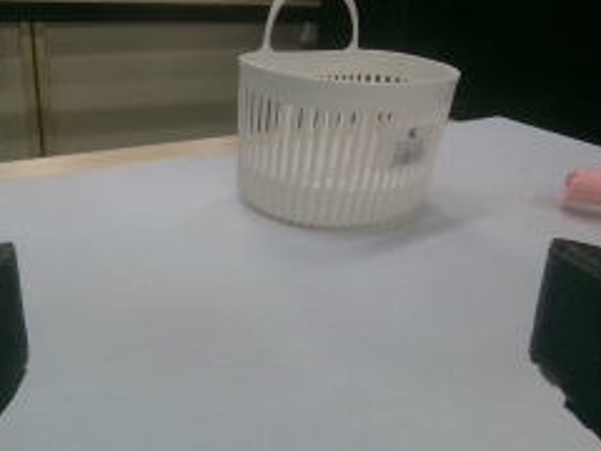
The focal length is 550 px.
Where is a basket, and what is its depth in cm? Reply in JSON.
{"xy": [341, 108], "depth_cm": 32.4}
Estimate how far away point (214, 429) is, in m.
0.21
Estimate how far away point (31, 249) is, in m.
0.32
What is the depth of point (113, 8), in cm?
140.7
